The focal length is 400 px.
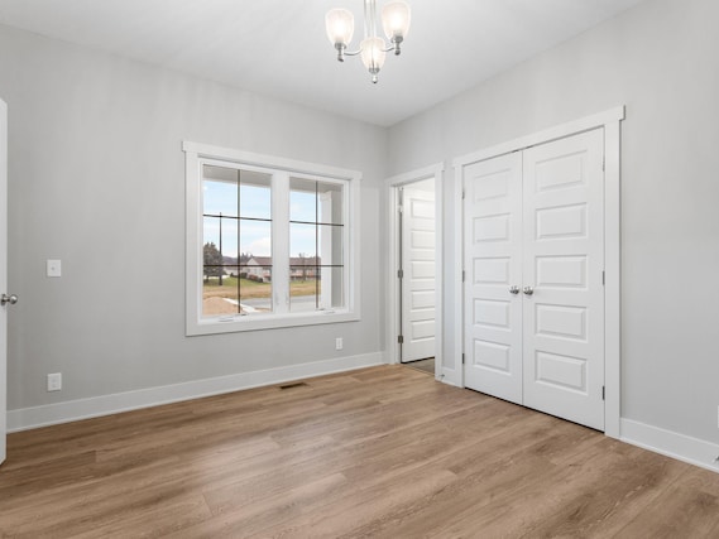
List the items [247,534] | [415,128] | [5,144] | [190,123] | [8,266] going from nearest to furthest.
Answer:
[247,534], [5,144], [8,266], [190,123], [415,128]

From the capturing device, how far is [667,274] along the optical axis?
7.80 ft

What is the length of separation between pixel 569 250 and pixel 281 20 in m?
2.64

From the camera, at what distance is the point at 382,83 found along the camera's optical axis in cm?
371

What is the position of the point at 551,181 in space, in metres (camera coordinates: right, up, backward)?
(1.49, 0.69, -3.02)

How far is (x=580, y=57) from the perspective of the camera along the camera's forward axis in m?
2.85

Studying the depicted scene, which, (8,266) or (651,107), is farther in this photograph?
(8,266)

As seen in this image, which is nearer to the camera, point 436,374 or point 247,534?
point 247,534

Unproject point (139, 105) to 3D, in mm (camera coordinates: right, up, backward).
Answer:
(-1816, 1360, -3360)

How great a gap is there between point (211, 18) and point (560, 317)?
3305 millimetres

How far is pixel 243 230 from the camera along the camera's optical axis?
399 centimetres

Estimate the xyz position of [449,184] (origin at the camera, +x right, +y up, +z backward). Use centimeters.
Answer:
(90, 85, -395)

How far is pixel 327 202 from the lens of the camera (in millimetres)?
4560

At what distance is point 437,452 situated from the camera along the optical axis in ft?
8.09

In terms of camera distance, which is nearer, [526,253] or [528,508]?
[528,508]

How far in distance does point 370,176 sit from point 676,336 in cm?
333

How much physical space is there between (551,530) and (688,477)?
1.03 metres

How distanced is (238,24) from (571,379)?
352cm

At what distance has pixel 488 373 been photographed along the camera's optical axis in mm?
3573

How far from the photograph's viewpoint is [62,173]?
3.07 m

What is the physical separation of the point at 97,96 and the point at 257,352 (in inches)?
99.2

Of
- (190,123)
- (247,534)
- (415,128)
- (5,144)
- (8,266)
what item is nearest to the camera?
(247,534)

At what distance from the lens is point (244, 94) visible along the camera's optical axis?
3.86m
